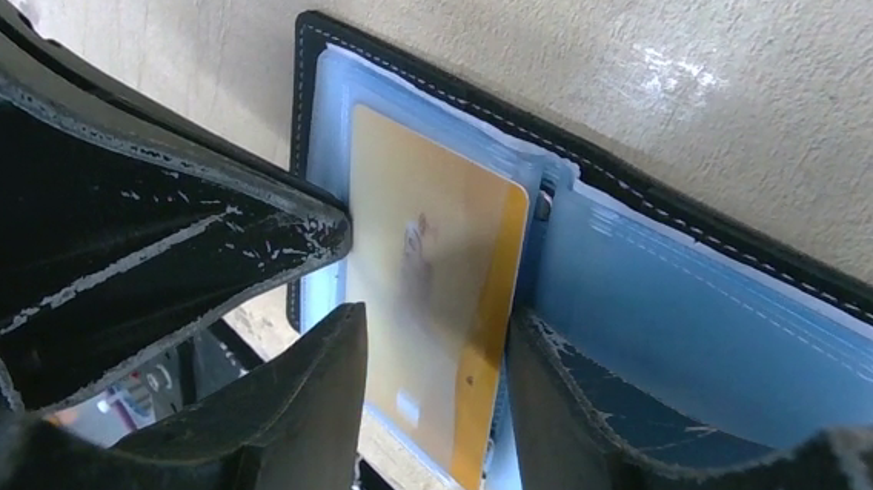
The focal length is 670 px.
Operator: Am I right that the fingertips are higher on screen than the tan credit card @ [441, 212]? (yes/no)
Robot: No.
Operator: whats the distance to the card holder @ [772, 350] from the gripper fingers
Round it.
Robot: About 7 centimetres.
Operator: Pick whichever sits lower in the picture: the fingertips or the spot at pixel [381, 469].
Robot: The spot at pixel [381, 469].
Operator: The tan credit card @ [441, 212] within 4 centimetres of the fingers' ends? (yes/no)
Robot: yes
